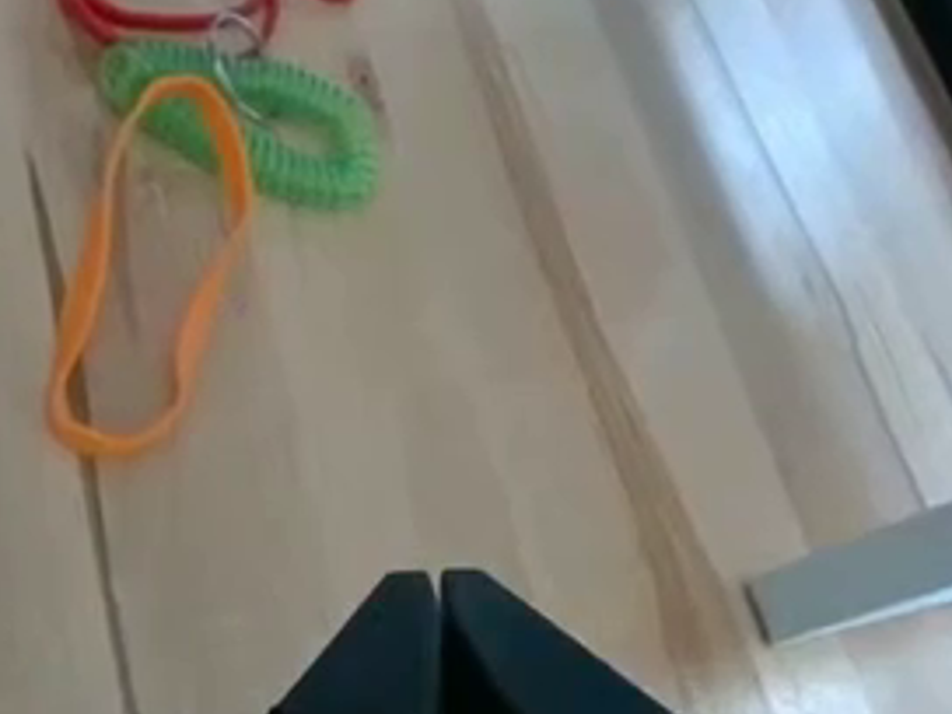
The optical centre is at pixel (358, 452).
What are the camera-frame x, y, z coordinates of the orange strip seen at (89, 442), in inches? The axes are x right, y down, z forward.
(-1.7, 0.0, 7.5)
